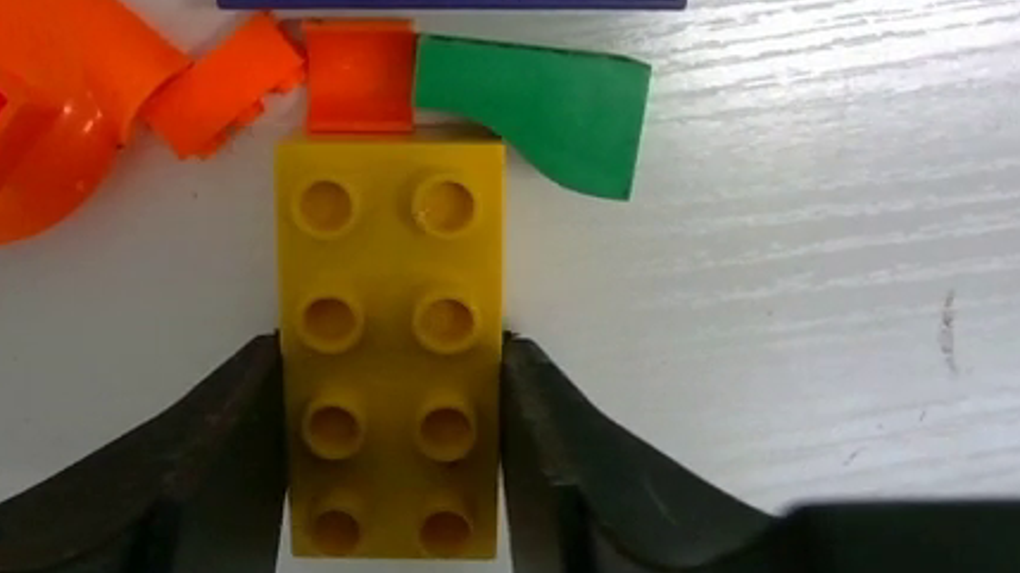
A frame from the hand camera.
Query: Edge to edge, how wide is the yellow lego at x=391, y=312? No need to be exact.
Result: Maybe 3 centimetres.
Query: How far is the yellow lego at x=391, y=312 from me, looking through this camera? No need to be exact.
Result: Close to 13 centimetres.
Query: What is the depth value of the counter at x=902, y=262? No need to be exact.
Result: 14 centimetres from the camera.
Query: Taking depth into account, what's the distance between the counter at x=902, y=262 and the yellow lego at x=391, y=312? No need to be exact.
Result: About 8 centimetres apart.
